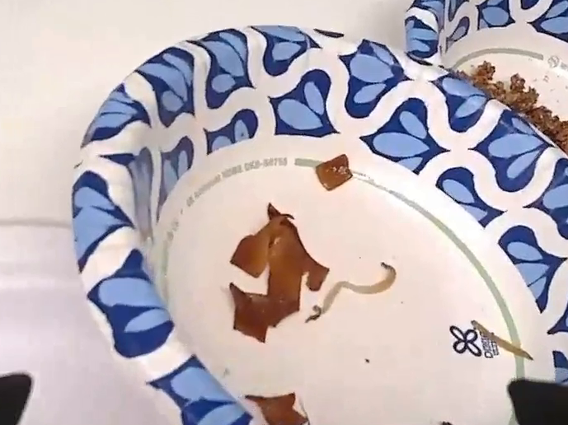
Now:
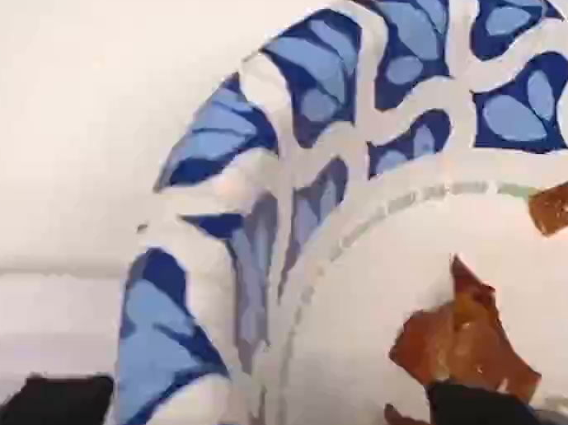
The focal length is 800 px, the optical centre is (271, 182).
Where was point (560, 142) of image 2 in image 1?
[331, 128]
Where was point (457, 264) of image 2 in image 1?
[269, 206]
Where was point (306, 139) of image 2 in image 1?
[166, 121]
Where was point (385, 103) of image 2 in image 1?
[213, 104]
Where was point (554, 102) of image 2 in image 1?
[323, 102]
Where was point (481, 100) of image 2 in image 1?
[275, 102]
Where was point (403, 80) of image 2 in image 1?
[223, 89]
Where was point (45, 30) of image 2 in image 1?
out of view
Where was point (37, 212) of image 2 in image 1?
out of view
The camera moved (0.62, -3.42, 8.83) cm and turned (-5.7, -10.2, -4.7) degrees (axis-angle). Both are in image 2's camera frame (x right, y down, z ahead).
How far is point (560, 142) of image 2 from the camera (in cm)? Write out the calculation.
Same point in image 1: (331, 128)
Lens distortion: small
Corrected for the turn = (331, 128) rotated by (5.7, 10.2, 4.7) degrees = (487, 56)
Disparity in y = 56 − 142 = -86 px
Pixels from centre = 56 − 182 = -126 px
Depth = (focal length × move down − pixels from centre × move ahead) ÷ disparity = (800 × (-3.42) − (-126) × 8.83) ÷ (-86) = (-2736 − (-1112.58)) ÷ (-86) = -1623.42 ÷ (-86) = 18.9 cm
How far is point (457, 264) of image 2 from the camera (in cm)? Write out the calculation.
Same point in image 1: (269, 206)
Lens distortion: small
Corrected for the turn = (269, 206) rotated by (5.7, 10.2, 4.7) degrees = (414, 132)
Disparity in y = 132 − 264 = -132 px
Pixels from centre = 132 − 182 = -50 px
Depth = (focal length × move down − pixels from centre × move ahead) ÷ disparity = (800 × (-3.42) − (-50) × 8.83) ÷ (-132) = (-2736 − (-441.5)) ÷ (-132) = -2294.5 ÷ (-132) = 17.4 cm
